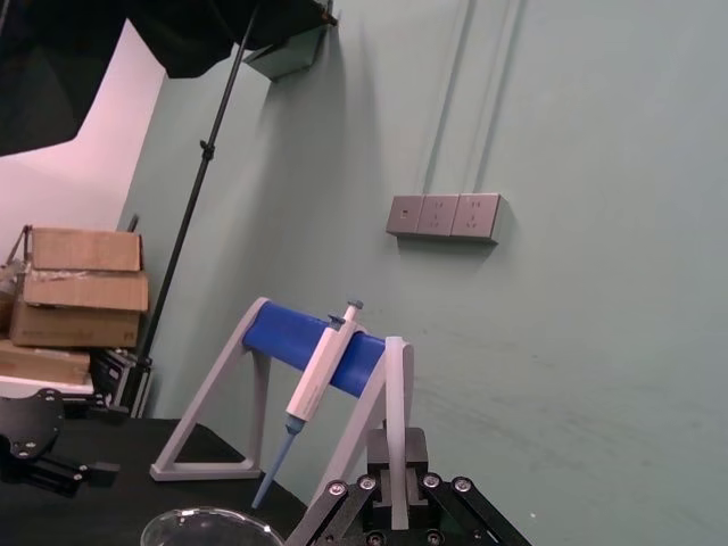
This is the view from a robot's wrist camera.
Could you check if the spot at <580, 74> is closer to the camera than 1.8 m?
Yep.
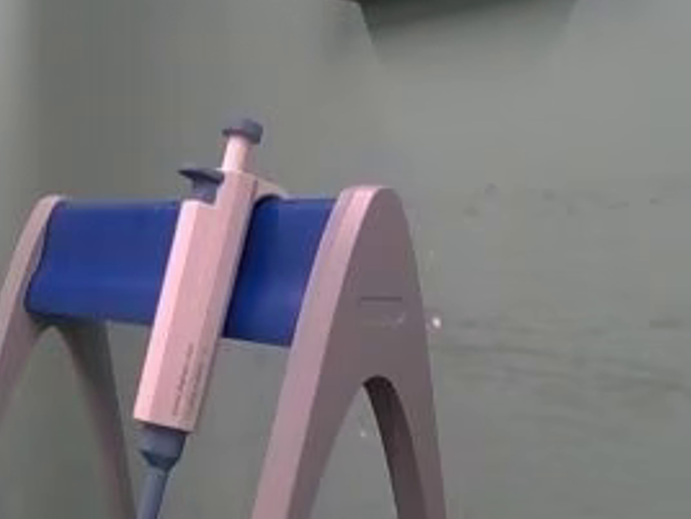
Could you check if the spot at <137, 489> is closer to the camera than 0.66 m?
Nope.
